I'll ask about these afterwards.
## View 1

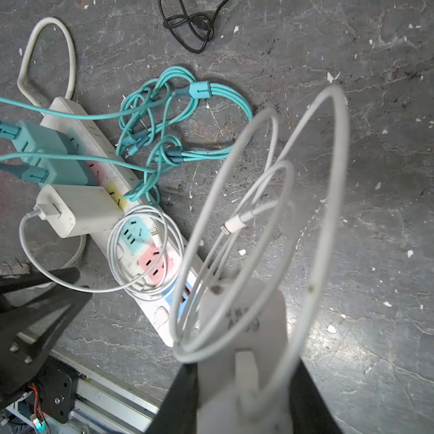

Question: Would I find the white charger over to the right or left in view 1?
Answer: Left.

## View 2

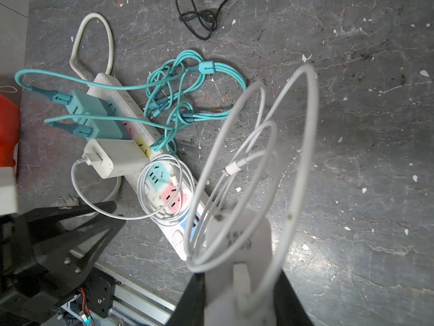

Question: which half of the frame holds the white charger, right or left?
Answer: Left.

